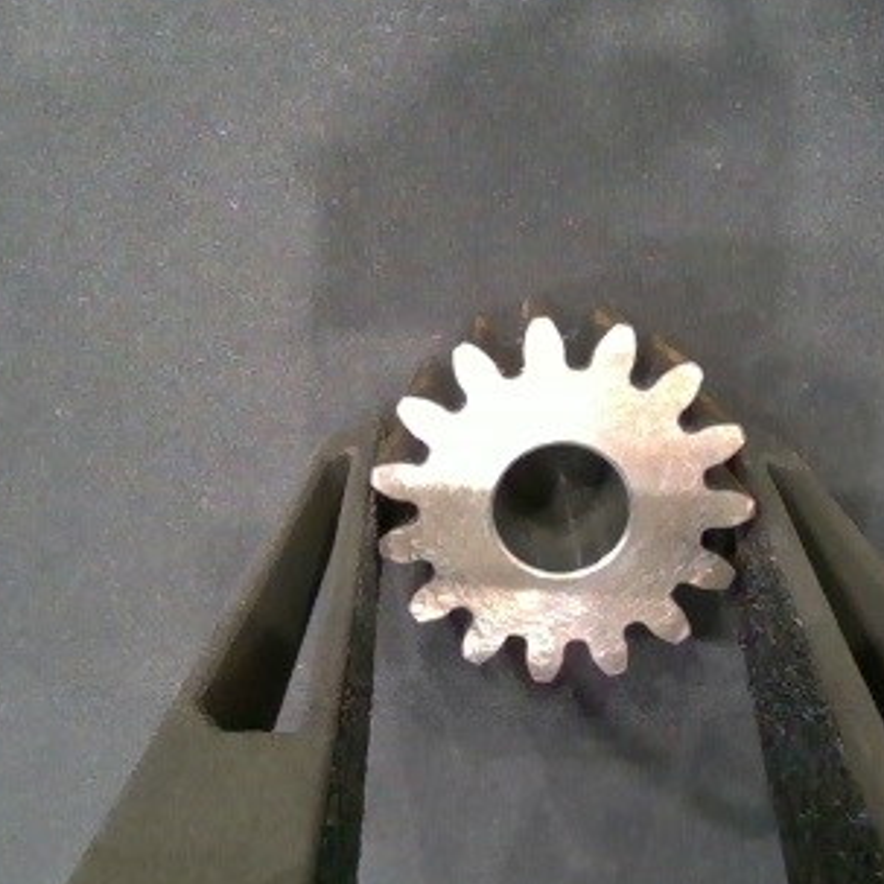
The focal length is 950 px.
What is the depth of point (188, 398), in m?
0.128
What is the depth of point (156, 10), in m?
0.115
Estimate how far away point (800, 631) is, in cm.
8.9
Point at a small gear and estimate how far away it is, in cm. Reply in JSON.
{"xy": [558, 491], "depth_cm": 12.3}
